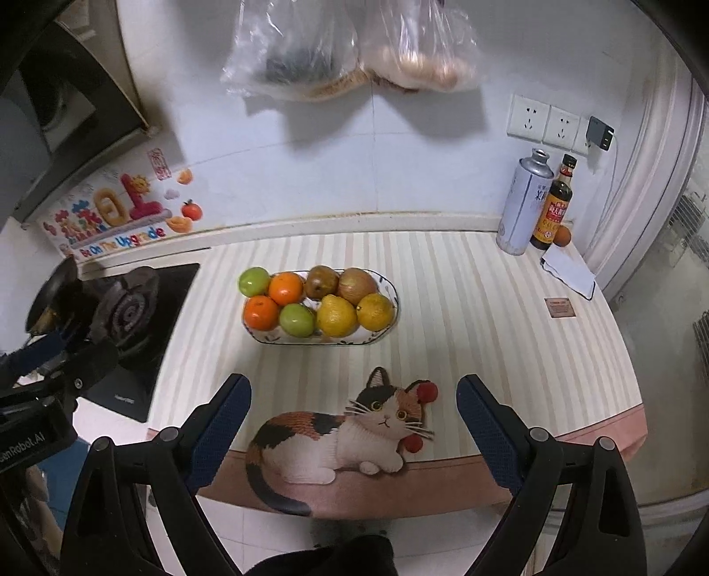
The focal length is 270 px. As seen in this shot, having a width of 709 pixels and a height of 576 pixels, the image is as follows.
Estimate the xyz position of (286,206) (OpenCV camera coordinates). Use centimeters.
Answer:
(-14.7, -21.2, 57.5)

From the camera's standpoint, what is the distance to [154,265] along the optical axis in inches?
25.00

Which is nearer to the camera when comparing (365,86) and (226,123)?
(365,86)

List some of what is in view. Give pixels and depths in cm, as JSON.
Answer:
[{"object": "dish", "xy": [384, 285], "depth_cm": 49.1}]

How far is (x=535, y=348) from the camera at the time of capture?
409mm

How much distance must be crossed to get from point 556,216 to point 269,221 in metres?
0.67

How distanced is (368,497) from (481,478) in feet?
0.54

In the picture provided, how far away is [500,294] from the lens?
48.7 centimetres

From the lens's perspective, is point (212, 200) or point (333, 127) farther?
point (212, 200)

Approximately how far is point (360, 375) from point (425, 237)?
35.1 cm

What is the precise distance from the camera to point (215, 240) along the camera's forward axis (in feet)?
2.07

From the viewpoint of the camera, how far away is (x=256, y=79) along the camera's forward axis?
0.816 ft

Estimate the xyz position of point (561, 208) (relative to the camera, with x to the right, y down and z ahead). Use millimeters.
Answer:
(458, -204, 447)

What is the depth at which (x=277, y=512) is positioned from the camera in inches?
11.64

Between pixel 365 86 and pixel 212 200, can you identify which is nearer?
pixel 365 86

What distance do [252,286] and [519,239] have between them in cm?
55.4

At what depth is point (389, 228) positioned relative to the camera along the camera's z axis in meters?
0.61

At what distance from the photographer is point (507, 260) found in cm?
53.8
